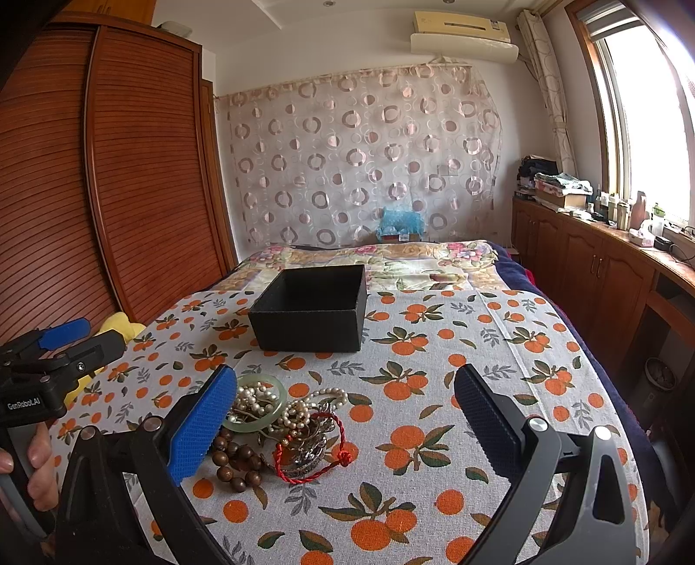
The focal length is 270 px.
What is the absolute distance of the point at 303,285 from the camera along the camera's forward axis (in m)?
0.401

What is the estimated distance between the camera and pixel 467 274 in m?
1.099

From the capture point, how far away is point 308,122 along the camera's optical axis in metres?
1.816

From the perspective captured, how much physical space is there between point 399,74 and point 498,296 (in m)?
2.071

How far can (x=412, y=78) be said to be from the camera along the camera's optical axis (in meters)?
1.534

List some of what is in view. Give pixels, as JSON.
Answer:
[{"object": "pale green jade bangle", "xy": [256, 407]}, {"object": "red cord bracelet", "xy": [324, 456]}]

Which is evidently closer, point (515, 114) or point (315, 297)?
point (315, 297)

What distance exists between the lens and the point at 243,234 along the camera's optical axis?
2315mm

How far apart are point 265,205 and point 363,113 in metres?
1.136

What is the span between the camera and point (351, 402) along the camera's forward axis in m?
0.236

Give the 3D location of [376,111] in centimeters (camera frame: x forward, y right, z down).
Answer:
(171.0, 23.5, -140.1)

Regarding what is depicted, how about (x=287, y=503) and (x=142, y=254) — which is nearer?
(x=287, y=503)

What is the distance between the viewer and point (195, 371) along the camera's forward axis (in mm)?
289

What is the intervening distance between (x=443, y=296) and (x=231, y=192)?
2.302m

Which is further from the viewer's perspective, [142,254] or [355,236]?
[355,236]

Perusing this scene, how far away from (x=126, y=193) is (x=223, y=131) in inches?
63.71

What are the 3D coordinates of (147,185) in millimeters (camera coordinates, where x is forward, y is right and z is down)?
(815, -819, -445)

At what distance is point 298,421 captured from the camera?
0.194 meters
